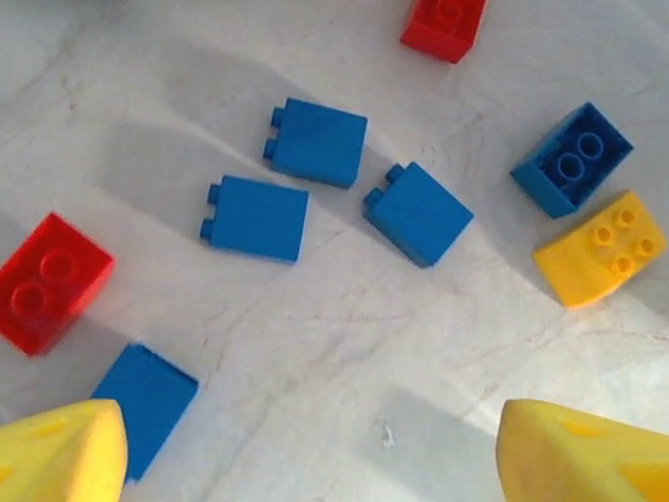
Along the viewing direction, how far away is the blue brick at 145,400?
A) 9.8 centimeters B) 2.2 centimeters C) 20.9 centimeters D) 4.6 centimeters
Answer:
C) 20.9 centimeters
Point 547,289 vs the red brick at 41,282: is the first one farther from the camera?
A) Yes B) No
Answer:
A) Yes
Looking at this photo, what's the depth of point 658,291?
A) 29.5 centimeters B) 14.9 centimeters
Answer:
A) 29.5 centimeters
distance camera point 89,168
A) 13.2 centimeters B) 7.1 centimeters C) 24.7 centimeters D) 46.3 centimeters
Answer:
C) 24.7 centimeters
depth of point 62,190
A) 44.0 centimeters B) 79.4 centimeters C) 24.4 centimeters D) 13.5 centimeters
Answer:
C) 24.4 centimeters
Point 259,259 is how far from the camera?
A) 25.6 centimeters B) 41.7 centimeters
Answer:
A) 25.6 centimeters
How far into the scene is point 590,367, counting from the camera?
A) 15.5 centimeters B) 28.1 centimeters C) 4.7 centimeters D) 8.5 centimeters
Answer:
B) 28.1 centimeters
